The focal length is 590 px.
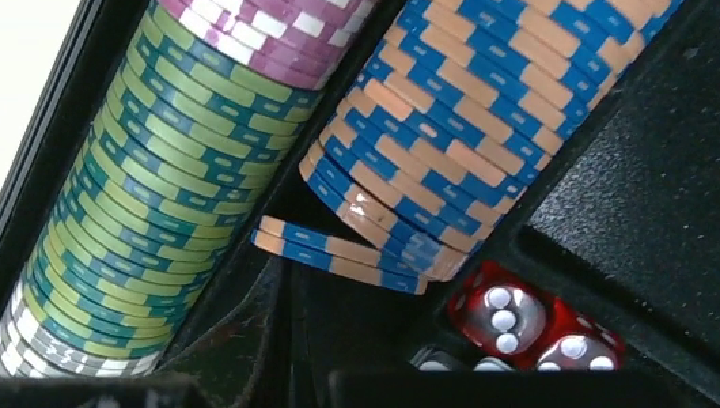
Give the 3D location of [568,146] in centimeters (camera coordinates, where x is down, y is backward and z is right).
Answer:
(-1.1, -11.5, 3.9)

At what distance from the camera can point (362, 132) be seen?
0.106 meters

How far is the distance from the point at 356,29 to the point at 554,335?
0.076 meters

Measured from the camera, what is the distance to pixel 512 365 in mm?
133

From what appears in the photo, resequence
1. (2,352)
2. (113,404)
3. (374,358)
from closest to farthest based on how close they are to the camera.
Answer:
(113,404) → (374,358) → (2,352)

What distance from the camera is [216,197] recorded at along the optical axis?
11.5 centimetres

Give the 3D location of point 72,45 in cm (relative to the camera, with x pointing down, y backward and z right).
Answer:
(-3.4, -11.9, -6.1)

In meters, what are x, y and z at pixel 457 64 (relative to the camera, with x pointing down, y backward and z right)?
(-0.023, -0.097, 0.016)

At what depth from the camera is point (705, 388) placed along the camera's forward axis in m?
0.137

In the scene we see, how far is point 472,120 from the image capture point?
3.89 inches

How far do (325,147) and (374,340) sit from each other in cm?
3.9

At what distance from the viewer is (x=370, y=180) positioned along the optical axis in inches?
4.14

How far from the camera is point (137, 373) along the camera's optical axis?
13.8 centimetres

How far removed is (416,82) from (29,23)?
11.9cm

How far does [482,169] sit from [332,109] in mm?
36

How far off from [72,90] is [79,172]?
0.068 ft

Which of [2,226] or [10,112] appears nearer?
[2,226]

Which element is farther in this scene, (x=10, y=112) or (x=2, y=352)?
(x=10, y=112)

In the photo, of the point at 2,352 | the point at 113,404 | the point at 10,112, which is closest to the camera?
the point at 113,404

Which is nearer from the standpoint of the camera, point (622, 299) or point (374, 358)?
point (374, 358)

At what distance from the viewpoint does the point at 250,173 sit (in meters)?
0.116

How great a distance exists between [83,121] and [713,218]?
0.473 feet

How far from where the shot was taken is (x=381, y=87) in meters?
0.104
